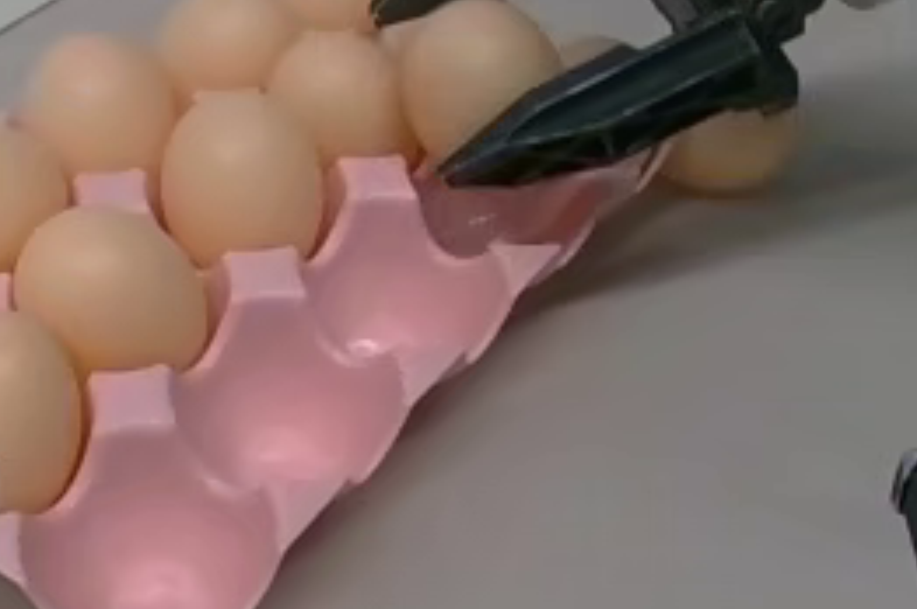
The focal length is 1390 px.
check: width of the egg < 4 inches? Yes
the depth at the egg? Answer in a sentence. That's 12.8 inches.
